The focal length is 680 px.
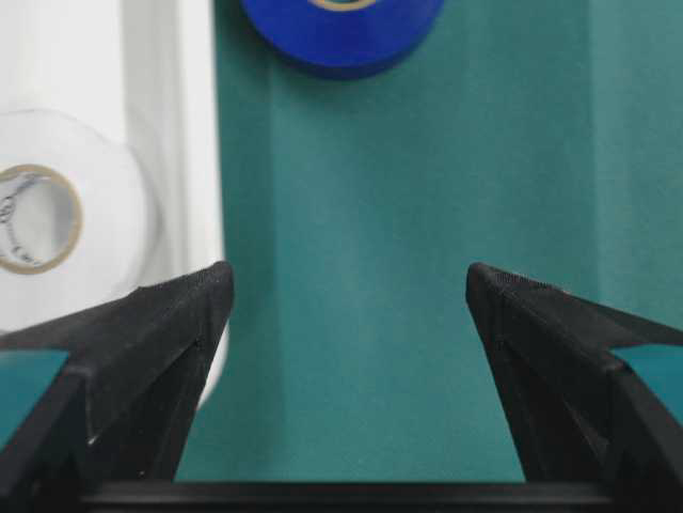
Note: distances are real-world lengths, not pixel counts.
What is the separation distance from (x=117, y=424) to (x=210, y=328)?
30mm

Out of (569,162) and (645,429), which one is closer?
(645,429)

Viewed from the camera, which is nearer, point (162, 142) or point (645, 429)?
point (645, 429)

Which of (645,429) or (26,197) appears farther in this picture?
(26,197)

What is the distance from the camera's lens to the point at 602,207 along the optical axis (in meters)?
0.24

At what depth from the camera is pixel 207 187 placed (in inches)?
8.05

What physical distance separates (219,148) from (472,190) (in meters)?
0.09

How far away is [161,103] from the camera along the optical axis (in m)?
0.25

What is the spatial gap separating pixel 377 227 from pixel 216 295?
10.2 cm

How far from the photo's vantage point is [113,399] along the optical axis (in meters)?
0.10

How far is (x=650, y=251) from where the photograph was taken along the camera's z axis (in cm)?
24.1

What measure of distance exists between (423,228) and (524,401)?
11.8 centimetres

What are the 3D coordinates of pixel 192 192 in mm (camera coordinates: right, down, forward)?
(-41, -18, 204)

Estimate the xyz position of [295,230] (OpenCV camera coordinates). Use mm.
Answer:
(-13, -8, 245)

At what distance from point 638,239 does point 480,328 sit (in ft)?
0.38

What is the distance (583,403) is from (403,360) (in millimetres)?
144

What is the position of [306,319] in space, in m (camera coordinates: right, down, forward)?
(-0.008, 0.024, 0.244)

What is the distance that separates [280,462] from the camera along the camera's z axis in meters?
0.24

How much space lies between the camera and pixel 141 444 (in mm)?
128

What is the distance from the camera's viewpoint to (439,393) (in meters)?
0.24

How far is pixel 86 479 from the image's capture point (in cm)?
9.5
